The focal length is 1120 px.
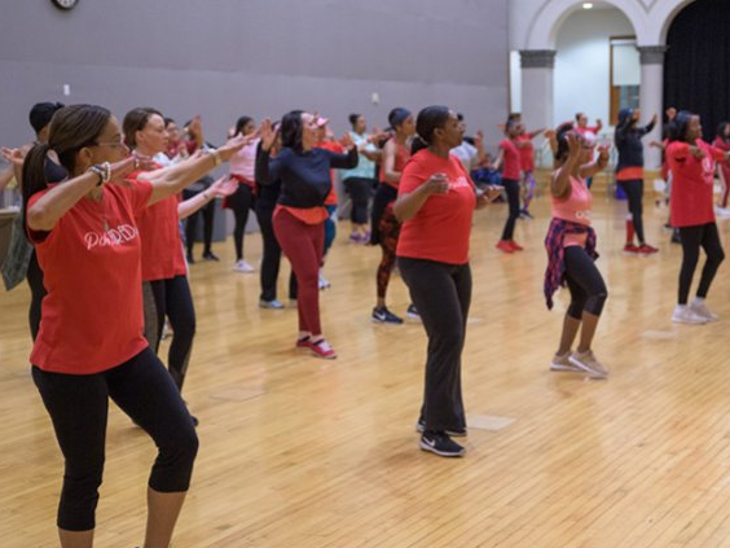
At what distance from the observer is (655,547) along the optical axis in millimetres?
3998

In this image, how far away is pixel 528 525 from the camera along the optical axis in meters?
4.27

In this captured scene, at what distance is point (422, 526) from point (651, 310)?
530 centimetres

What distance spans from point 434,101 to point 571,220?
1355 centimetres

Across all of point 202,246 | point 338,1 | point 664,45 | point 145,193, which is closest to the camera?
point 145,193

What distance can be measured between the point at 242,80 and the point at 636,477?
38.3 ft

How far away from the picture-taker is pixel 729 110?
22.5 m

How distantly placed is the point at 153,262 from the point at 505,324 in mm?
3970

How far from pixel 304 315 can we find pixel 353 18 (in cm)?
1091

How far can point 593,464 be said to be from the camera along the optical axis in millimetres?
5045

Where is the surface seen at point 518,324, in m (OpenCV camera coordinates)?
(1.18, 0.39, 8.62)

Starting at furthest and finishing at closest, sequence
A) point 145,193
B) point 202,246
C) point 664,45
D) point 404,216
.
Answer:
point 664,45 > point 202,246 > point 404,216 > point 145,193

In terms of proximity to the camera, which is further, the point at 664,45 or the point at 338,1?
the point at 664,45

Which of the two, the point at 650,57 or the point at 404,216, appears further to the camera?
the point at 650,57

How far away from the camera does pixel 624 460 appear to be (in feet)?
16.7

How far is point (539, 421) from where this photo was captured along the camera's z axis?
5832 millimetres

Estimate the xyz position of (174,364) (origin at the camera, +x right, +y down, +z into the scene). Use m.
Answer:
(-0.96, 0.46, 5.67)

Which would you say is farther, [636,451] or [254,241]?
[254,241]

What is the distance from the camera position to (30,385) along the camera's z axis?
6848mm

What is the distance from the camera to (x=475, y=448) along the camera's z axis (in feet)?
17.6

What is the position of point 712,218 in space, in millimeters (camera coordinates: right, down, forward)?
(2574, -412, 8296)

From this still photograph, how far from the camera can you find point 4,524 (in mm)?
4394

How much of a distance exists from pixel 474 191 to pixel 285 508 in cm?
177
